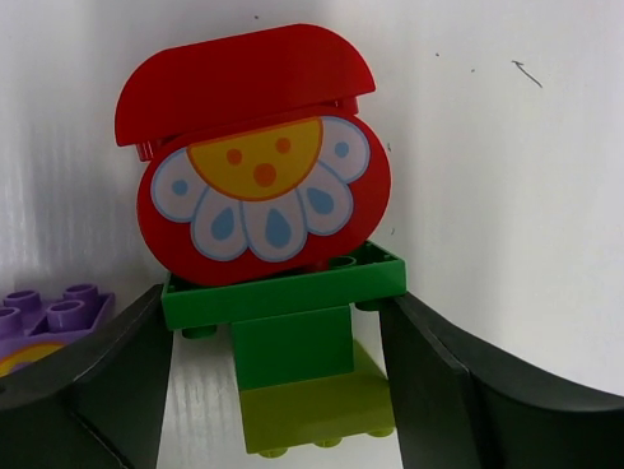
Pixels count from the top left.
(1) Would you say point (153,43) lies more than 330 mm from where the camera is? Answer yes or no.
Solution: no
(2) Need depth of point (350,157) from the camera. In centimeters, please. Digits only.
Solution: 12.3
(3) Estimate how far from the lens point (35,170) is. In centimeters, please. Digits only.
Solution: 13.6
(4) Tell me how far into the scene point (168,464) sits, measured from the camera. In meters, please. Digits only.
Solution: 0.160
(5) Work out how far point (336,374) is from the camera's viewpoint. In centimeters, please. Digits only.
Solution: 13.3
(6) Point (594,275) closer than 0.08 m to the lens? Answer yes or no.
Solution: no
